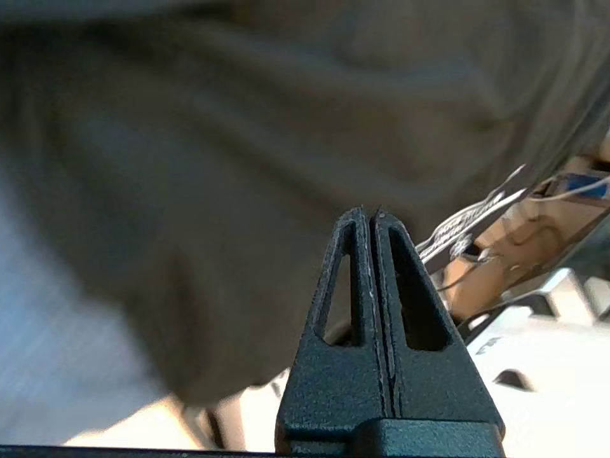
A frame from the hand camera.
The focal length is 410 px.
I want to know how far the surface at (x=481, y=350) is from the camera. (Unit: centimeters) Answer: Close to 41.9 centimeters.
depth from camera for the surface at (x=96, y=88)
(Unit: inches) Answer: The surface at (x=96, y=88) sits about 6.7 inches away.
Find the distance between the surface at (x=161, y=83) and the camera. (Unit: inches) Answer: The depth is 7.2 inches.
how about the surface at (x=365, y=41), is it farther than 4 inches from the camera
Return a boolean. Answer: True
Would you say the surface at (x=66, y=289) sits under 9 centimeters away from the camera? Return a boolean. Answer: False
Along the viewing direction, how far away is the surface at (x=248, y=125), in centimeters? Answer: The camera is 20.9 centimeters from the surface at (x=248, y=125).
